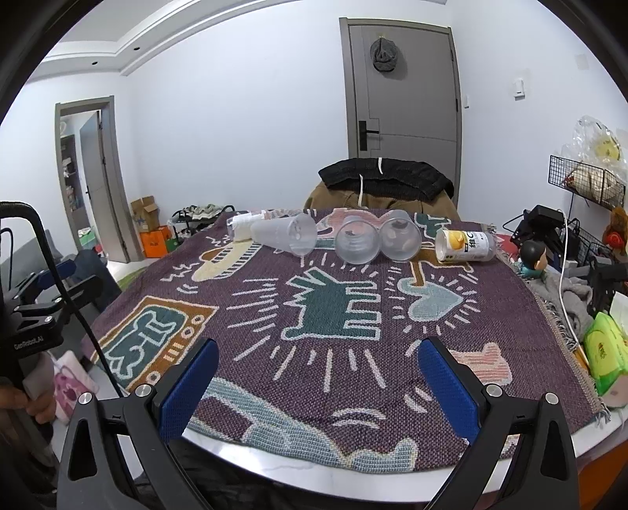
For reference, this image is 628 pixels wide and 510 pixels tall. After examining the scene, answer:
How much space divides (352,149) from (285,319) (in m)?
1.675

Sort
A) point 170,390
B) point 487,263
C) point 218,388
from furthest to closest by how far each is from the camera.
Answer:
point 487,263
point 218,388
point 170,390

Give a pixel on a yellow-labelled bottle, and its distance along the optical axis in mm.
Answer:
(465,245), 410 mm

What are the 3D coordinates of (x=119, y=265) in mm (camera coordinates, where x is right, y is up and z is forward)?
(-2537, 53, 2334)

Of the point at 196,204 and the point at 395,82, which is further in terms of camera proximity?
the point at 196,204

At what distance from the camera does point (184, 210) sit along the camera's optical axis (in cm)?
194.6

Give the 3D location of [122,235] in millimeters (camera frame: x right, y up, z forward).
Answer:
(-2380, 419, 2226)

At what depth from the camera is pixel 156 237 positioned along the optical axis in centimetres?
224.0

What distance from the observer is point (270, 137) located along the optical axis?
1.713 meters

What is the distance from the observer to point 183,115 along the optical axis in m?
1.672

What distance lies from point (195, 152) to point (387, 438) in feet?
7.904

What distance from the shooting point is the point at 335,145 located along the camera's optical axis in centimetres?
167.5

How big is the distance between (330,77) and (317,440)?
2.008 m

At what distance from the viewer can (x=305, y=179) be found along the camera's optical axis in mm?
1854

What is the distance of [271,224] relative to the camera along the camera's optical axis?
0.510m

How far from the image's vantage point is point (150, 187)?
210.3cm

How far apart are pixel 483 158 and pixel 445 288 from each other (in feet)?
4.366

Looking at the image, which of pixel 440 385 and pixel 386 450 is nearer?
pixel 440 385

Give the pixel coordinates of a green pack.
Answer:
(607,353)
